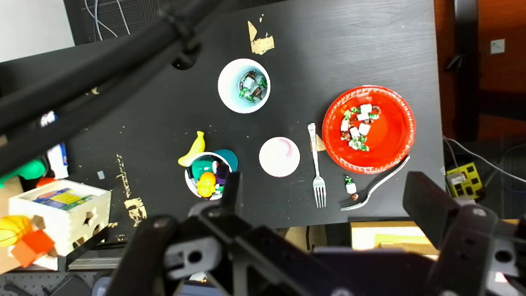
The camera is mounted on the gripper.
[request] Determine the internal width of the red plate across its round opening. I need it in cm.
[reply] about 16 centimetres
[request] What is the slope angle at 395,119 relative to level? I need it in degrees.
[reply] about 51 deg
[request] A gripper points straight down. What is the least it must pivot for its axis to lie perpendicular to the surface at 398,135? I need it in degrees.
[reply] about 52 deg
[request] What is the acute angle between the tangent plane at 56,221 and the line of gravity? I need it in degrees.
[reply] about 89 deg
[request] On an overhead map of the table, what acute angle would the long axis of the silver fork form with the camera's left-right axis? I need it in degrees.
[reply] about 79 deg
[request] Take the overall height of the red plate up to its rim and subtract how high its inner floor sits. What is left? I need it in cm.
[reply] about 5 centimetres
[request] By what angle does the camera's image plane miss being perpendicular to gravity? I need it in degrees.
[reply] about 15 deg
